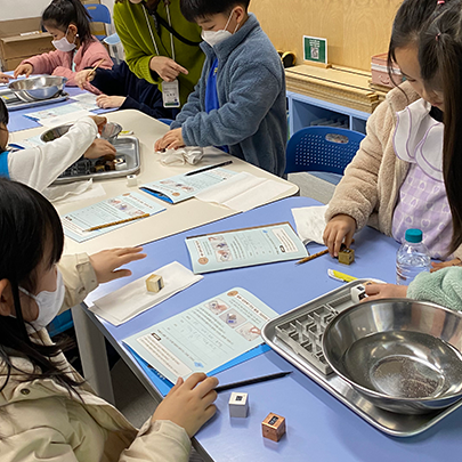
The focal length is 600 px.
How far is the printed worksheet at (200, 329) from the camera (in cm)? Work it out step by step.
Edges: (150, 365), (272, 308)
Real size across the view ~ 26.4 cm
Size in the image = sqrt((272 - 150)**2 + (365 - 308)**2) = 135 px
Depth = focal length * real size / size in the image = 600 * 26.4 / 135 = 117.3 cm
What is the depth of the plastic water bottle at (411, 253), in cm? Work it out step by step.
Edges: (409, 228), (409, 284)
Real size across the view ~ 12.7 cm
Size in the image = 284 - 228 = 56 px
Depth = focal length * real size / size in the image = 600 * 12.7 / 56 = 136.1 cm
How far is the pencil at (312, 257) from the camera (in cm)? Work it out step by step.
Edges: (296, 263), (328, 250)
Real size across the view ~ 8.4 cm
Size in the image = sqrt((328 - 296)**2 + (263 - 250)**2) = 35 px
Depth = focal length * real size / size in the image = 600 * 8.4 / 35 = 144.0 cm
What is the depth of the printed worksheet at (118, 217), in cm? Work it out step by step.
Edges: (65, 235), (156, 200)
Real size across the view ~ 28.4 cm
Size in the image = sqrt((156 - 65)**2 + (235 - 200)**2) = 97 px
Depth = focal length * real size / size in the image = 600 * 28.4 / 97 = 175.7 cm
